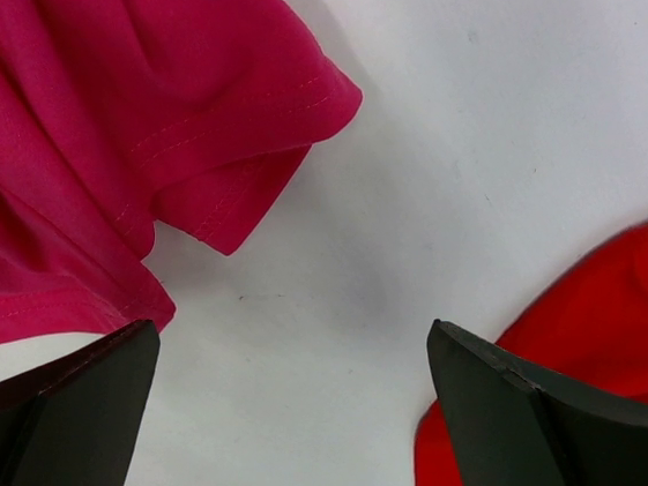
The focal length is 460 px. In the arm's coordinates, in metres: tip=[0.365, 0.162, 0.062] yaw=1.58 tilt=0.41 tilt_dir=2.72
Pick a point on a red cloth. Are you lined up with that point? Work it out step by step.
Red cloth: at (89, 118)
Spot straight below the gripper: (267, 254)
Gap right in the image ~ -0.056 m
Gap up in the image ~ 0.065 m
Image right, in the arm's axes = (cos(yaw), sin(yaw)) = (cos(1.58), sin(1.58)) = (-0.009, 1.000)
Image up, in the arm's axes = (-sin(yaw), cos(yaw)) = (-1.000, -0.009)
Move = gap right * image right + gap up * image up = -0.056 * (-0.009, 1.000) + 0.065 * (-1.000, -0.009) = (-0.064, -0.057) m
New position = tip + move = (0.365, 0.162) + (-0.064, -0.057) = (0.301, 0.105) m
Length of the move = sqrt((-0.064)**2 + (-0.057)**2) = 0.086 m
Lined up (within 0.02 m)? 0.086 >= 0.02, so no
